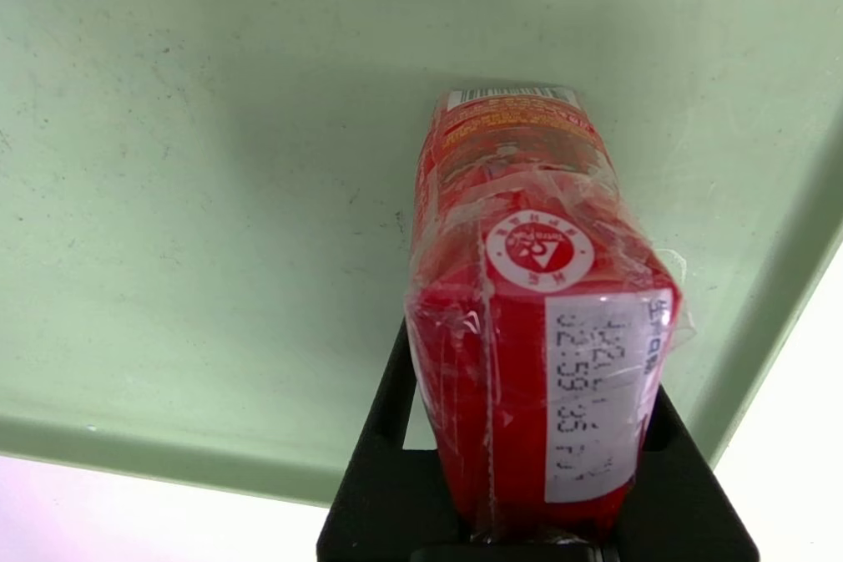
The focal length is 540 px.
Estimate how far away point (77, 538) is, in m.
0.25
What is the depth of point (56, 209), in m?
0.16
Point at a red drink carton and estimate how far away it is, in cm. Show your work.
Location: (540, 377)
Edge pixels: (406, 313), (679, 313)
Size in pixels = 679 − 406 = 273 px
True size ≈ 3.1 cm
Distance = focal length × true size ÷ size in pixels = 540 × 3.1 ÷ 273 = 6.1 cm
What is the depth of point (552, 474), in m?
0.07
